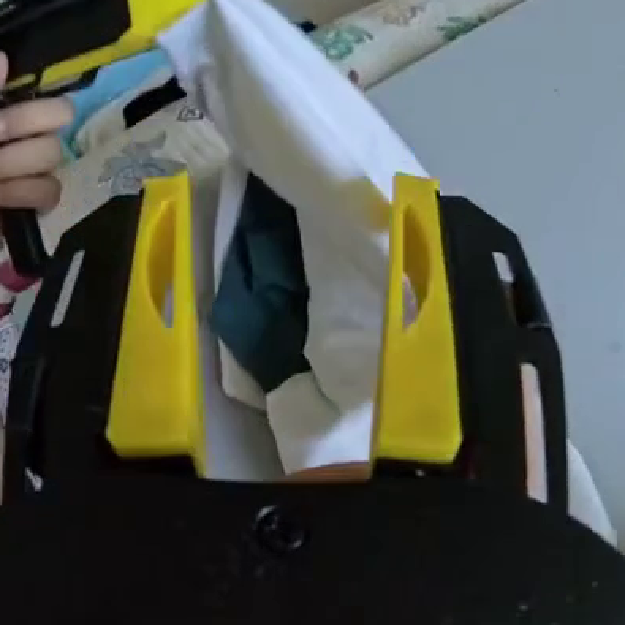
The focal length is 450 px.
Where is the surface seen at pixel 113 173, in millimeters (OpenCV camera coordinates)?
(-245, -160, 496)

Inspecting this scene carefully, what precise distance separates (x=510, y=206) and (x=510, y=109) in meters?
0.178

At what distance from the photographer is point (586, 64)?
0.610 metres

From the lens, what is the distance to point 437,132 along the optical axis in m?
0.538

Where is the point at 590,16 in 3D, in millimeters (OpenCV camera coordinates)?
(589, -558, 678)

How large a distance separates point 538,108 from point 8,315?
0.724 meters

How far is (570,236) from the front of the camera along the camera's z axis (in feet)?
1.566

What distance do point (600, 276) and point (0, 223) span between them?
0.568 meters

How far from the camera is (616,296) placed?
449mm

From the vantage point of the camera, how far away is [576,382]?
416 mm

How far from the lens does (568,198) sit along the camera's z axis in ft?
1.632

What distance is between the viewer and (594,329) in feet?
1.429

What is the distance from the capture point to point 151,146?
0.501 meters

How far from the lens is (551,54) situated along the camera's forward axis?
0.618 meters

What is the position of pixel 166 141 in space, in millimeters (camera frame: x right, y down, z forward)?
(-178, -201, 497)
